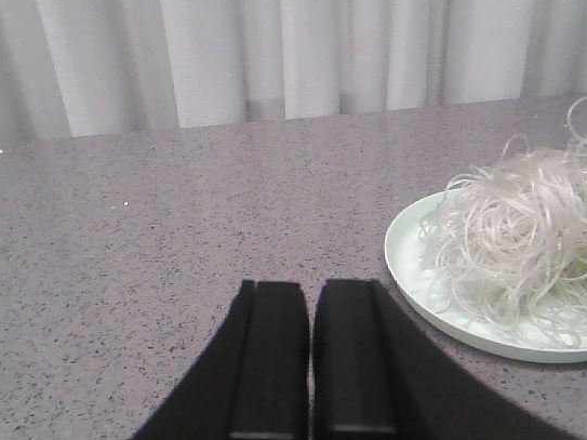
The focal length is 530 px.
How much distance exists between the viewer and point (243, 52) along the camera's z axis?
65.0 cm

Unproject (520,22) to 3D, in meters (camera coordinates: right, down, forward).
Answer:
(0.272, -0.237, 0.619)

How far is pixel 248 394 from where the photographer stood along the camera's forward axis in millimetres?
78

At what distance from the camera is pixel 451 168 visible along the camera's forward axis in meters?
0.520

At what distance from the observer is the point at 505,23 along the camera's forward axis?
0.623 metres

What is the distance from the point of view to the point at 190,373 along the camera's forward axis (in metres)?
0.082

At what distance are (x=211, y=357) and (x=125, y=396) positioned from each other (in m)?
0.255

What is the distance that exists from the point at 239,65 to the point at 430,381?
2.027ft

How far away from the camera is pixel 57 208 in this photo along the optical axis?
0.507 m

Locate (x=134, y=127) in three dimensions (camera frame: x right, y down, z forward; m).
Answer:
(-0.203, -0.119, 0.684)

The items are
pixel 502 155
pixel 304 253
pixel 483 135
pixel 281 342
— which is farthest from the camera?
pixel 483 135

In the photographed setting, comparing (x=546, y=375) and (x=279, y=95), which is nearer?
(x=546, y=375)

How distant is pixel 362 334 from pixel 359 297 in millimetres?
13

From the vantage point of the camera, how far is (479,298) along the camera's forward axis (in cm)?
33.1

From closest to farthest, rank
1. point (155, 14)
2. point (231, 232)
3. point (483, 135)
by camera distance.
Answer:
1. point (231, 232)
2. point (483, 135)
3. point (155, 14)

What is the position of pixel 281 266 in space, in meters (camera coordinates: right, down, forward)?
(-0.009, 0.035, 0.406)

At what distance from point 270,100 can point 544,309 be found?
1.499 feet

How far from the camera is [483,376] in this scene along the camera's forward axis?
304 mm

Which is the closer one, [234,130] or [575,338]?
[575,338]

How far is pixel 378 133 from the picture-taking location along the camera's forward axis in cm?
60.4

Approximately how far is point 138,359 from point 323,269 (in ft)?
0.462

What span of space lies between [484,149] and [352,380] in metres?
0.513

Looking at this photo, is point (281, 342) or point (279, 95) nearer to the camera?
point (281, 342)
